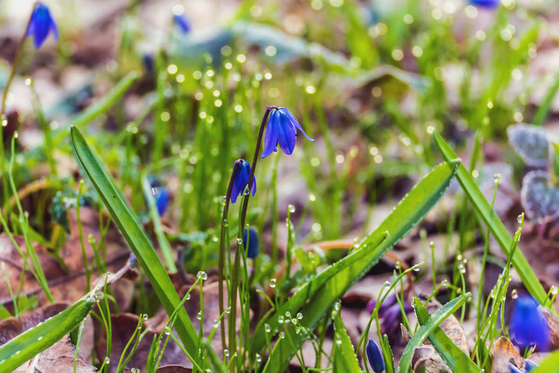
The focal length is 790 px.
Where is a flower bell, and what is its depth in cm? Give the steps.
Pixel: (528, 325)
Endpoints: (519, 296), (538, 350)
Size in pixels = sqrt((538 - 519)^2 + (350 - 296)^2) = 57 px
Physical size: about 1.5 cm
Depth = focal length * physical size / size in pixels = 790 * 1.5 / 57 = 20.8 cm
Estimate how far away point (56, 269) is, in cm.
25.1
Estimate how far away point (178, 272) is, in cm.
23.9
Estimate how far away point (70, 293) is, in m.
0.245
